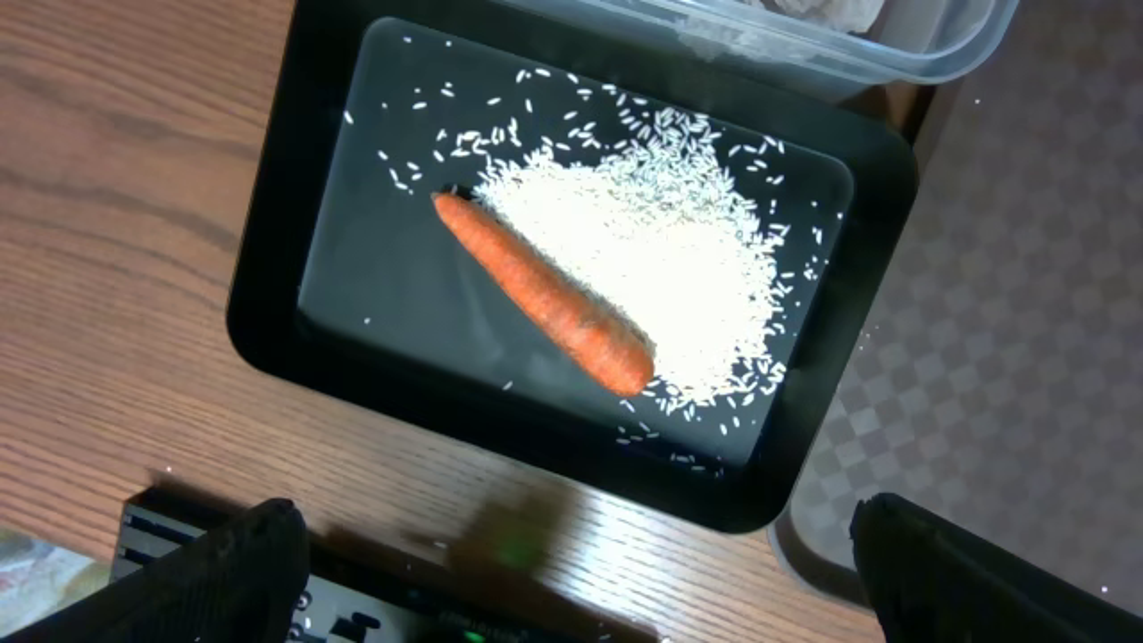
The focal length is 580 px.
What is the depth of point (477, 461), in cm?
30.7
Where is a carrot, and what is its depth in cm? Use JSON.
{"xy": [590, 333], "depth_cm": 26.4}
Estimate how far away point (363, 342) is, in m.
0.303
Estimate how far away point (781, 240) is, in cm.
27.4
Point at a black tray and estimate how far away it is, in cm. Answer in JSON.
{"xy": [350, 259], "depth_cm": 29.6}
